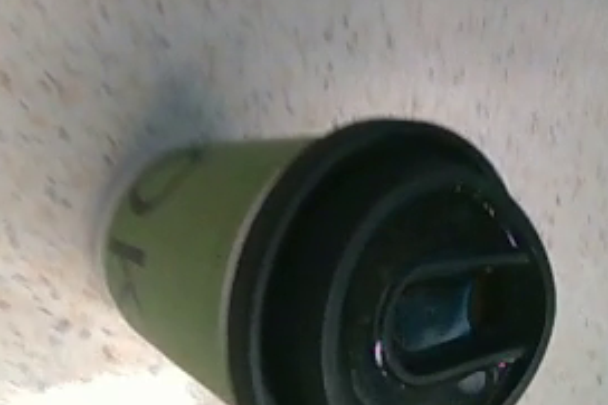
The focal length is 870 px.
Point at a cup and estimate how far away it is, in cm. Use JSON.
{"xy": [349, 280], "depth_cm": 18.3}
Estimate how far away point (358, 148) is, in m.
0.196
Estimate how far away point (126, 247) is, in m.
0.249
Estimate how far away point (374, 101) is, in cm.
34.6
